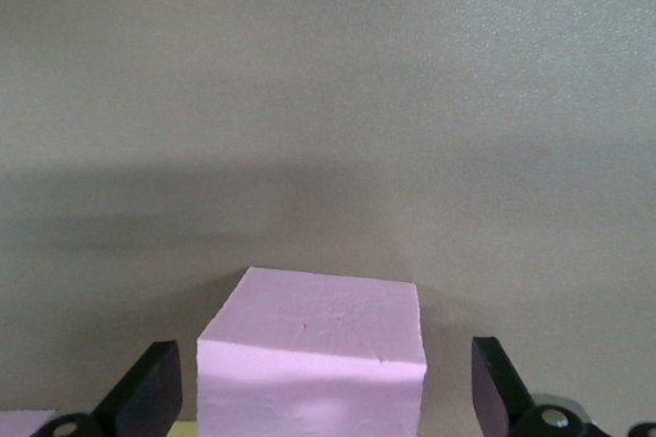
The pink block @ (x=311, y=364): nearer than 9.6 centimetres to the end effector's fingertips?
Yes
